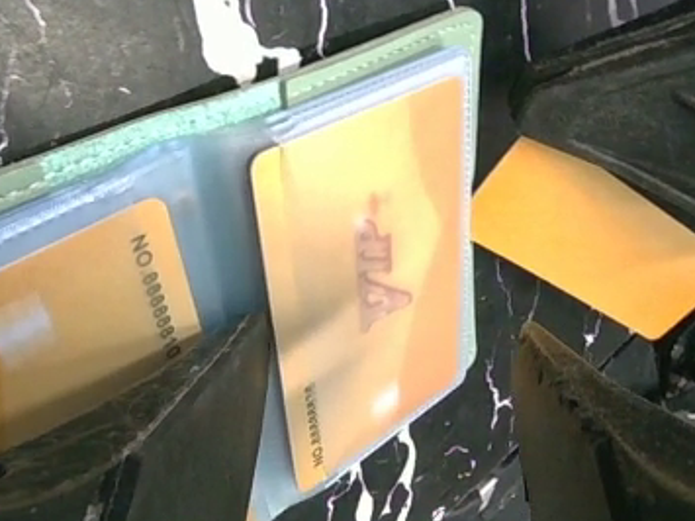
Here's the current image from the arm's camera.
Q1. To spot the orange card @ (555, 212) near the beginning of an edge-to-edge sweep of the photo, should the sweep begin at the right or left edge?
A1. Right

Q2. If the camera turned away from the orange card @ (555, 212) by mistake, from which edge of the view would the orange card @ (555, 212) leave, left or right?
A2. Right

